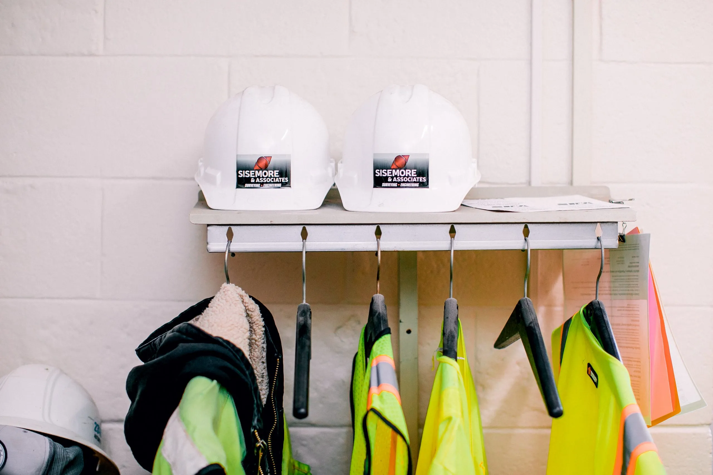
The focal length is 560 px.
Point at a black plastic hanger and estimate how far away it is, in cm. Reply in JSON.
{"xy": [531, 344], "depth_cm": 79.7}
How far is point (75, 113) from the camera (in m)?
1.16
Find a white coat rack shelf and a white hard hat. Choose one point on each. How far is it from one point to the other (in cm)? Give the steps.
White coat rack shelf: pixel (415, 226), depth ≈ 87.2 cm
White hard hat: pixel (406, 154), depth ≈ 89.7 cm
Offset across the image ≈ 11.7 cm
Depth offset = 89.7 - 87.2 = 2.5 cm
Straight-line distance = √(offset across the image² + depth offset²) = √(11.7² + 2.5²) = 12.0 cm
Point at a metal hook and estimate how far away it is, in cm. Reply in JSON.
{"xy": [304, 263], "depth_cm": 88.5}
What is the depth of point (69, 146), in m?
1.16
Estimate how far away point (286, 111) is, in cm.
92.9
